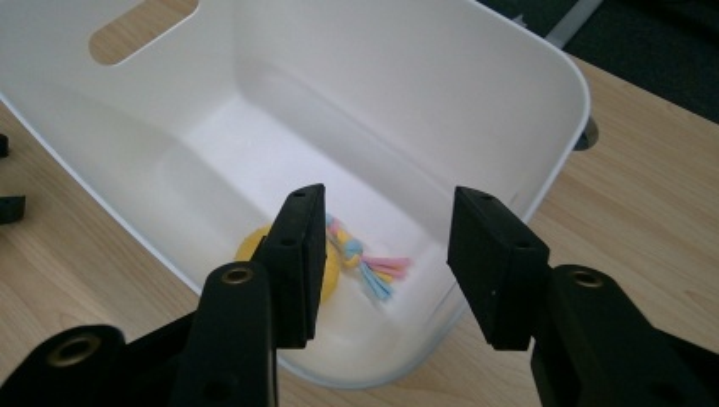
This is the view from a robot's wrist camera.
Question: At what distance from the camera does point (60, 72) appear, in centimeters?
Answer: That's 21.4 centimeters.

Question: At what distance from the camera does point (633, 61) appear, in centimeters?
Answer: That's 122.0 centimeters.

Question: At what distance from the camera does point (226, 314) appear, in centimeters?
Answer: That's 6.0 centimeters.

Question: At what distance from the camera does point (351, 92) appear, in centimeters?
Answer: That's 30.5 centimeters.

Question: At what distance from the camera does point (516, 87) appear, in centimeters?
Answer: That's 19.5 centimeters.

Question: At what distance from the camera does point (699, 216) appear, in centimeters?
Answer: That's 29.9 centimeters.

